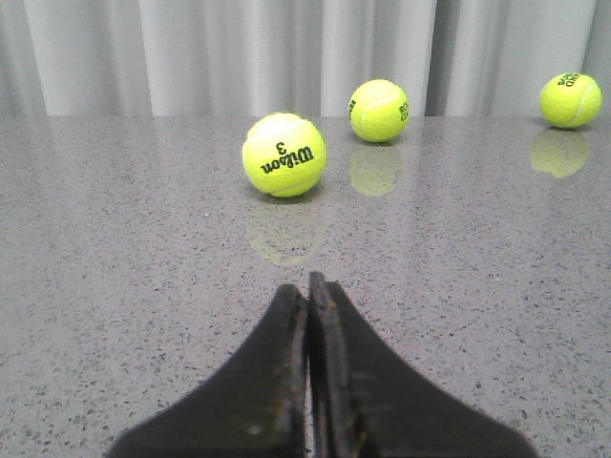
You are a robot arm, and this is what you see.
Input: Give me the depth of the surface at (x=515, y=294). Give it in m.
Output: About 0.262m
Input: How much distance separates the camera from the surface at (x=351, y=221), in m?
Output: About 0.343m
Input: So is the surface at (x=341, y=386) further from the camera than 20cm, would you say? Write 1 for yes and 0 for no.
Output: 0
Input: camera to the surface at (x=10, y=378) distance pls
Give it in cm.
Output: About 20.5cm
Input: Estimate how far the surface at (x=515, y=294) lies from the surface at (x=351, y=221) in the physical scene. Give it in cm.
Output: About 12.2cm
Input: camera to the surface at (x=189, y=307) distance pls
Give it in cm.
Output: About 25.0cm
